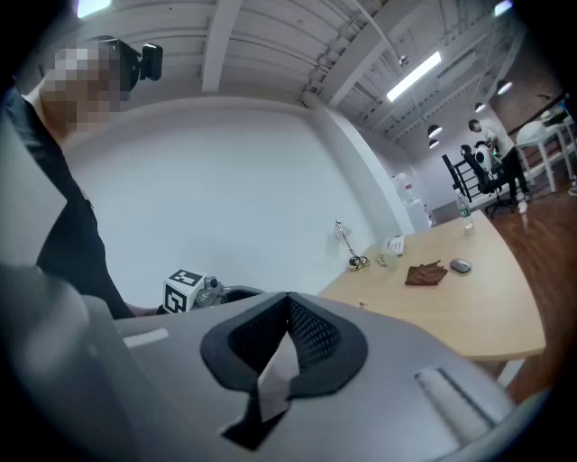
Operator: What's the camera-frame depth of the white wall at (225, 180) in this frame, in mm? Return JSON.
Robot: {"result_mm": 835}
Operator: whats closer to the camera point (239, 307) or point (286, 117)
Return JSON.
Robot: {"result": "point (239, 307)"}
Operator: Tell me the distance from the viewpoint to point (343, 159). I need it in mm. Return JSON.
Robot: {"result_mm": 1487}
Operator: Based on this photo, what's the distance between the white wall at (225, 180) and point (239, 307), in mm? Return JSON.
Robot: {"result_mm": 928}
